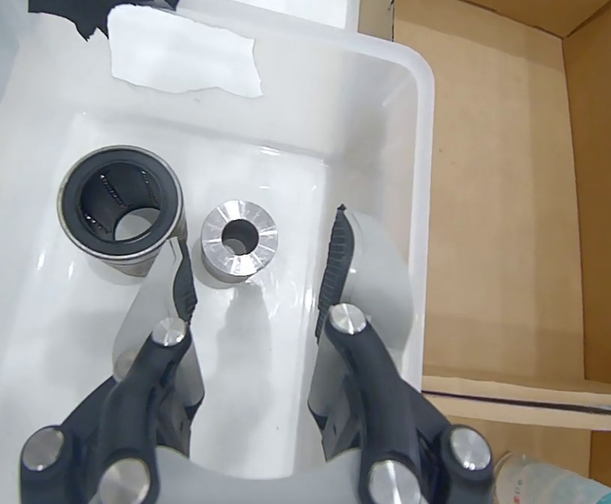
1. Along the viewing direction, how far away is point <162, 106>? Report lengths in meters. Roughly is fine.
0.21 m
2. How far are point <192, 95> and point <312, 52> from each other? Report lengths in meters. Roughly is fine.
0.08 m
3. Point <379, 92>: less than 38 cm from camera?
yes
